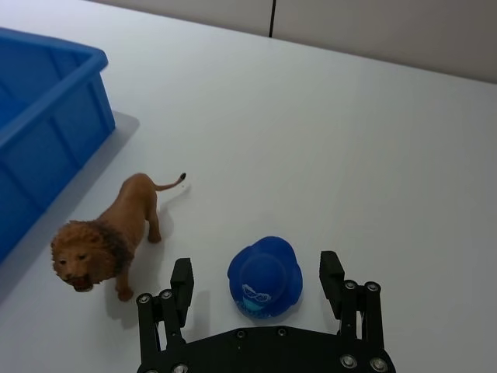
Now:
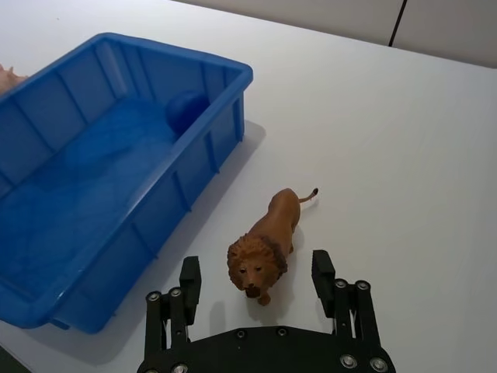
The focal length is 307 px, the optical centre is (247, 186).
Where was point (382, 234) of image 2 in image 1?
[253, 212]
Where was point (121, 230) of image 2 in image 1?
out of view
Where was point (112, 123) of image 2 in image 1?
out of view
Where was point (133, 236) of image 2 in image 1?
out of view
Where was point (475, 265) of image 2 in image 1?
[338, 229]
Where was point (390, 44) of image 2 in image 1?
[270, 35]
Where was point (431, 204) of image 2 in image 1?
[301, 178]
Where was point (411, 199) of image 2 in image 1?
[282, 175]
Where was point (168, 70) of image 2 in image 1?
[15, 58]
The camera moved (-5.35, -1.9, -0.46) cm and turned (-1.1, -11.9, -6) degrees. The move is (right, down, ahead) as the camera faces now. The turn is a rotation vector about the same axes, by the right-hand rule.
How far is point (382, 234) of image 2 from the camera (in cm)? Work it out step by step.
Match in image 1: (253, 212)
Lens distortion: small
Without the rotation = (253, 212) rotated by (1.1, 11.9, 6) degrees = (315, 211)
Shift in x = 315 − 382 = -67 px
Pixels from centre = 315 − 247 = 68 px
Depth = (focal length × move right − pixels from centre × move ahead) ÷ shift = (307 × (-5.35) − 68 × (-0.46)) ÷ (-67) = (-1642.45 − (-31.28)) ÷ (-67) = -1611.17 ÷ (-67) = 24.0 cm
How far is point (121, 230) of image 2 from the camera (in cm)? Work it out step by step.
Match in image 1: out of view, so can't triangulate
Depth ≈ 17.4 cm
